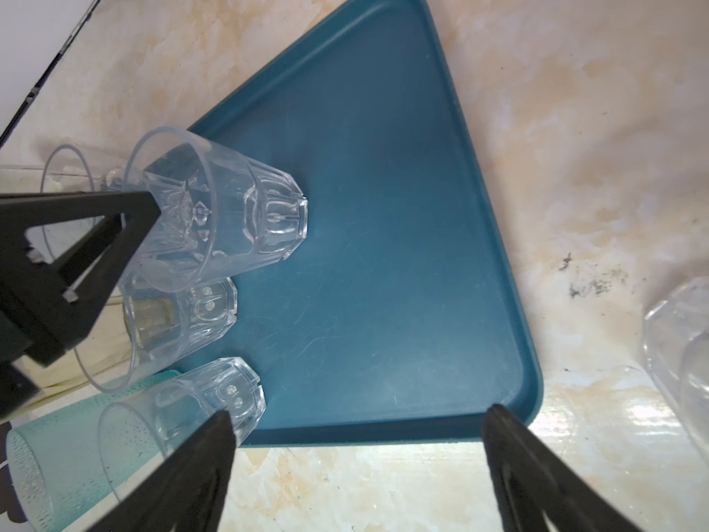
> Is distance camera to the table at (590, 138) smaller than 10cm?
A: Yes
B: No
B
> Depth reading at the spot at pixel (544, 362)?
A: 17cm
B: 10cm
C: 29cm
A
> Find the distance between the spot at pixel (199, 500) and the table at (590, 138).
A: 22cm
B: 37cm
A
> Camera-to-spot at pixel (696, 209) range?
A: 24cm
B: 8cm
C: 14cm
C
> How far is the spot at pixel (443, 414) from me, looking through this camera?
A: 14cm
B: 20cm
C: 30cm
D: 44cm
B
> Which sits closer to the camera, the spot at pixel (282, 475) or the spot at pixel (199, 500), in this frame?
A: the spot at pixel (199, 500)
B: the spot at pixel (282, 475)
A
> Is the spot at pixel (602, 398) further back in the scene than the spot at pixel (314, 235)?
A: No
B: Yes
A
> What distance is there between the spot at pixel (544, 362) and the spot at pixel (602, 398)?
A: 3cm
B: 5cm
A
